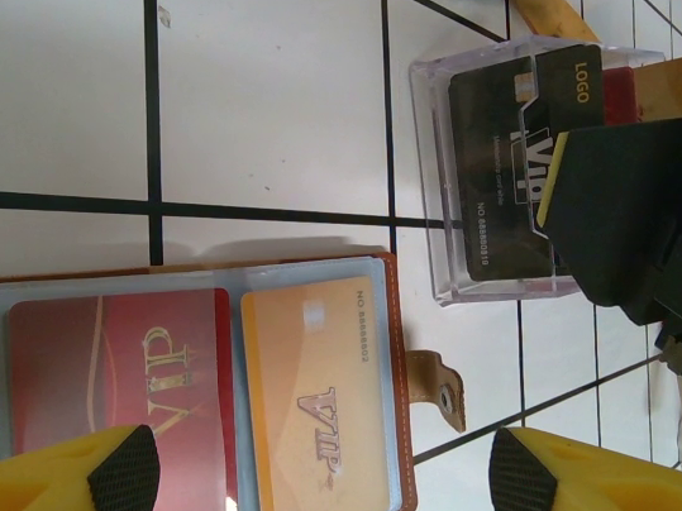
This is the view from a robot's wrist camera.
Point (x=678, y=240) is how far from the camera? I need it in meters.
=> Approximately 0.130 meters
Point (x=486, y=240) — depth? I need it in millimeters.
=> Approximately 221 millimeters
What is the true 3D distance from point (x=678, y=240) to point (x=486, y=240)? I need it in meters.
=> Approximately 0.094 meters
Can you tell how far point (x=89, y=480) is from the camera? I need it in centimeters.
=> Approximately 6.7 centimeters
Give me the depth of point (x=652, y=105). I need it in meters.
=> Approximately 0.252 meters
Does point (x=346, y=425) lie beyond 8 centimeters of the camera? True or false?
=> True
